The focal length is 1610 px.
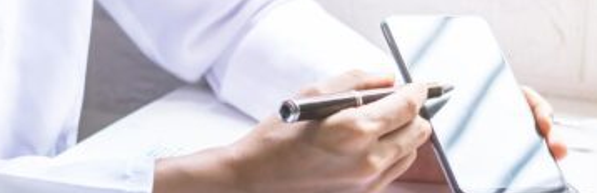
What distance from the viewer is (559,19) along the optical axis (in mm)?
1896

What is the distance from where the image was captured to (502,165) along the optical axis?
141cm

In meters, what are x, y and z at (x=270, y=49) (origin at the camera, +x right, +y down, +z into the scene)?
(-0.03, -0.05, 1.75)

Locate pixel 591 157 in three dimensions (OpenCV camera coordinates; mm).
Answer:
(297, 62, 1634)

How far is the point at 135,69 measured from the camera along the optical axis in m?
2.07

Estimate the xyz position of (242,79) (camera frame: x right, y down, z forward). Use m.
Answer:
(-0.06, -0.02, 1.75)

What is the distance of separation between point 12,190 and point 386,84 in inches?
13.6

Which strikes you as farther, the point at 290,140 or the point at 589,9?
the point at 589,9

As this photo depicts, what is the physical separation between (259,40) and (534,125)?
1.32 feet

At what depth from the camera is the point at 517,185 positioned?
4.58 ft

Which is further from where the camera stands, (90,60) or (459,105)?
(90,60)

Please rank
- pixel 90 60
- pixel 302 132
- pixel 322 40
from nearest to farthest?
pixel 302 132, pixel 322 40, pixel 90 60

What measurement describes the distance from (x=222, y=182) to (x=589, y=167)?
0.45 meters

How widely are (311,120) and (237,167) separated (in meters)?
0.07

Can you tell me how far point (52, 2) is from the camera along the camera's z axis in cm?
172

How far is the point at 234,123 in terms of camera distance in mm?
1719

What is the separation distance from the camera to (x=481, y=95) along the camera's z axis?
4.78 ft

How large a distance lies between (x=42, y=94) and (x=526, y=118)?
0.54 meters

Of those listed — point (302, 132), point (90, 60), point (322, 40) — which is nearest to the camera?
point (302, 132)

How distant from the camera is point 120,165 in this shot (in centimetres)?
130

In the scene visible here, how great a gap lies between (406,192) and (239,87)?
34 cm

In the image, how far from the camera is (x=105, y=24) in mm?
2085

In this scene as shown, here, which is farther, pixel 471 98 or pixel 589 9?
pixel 589 9
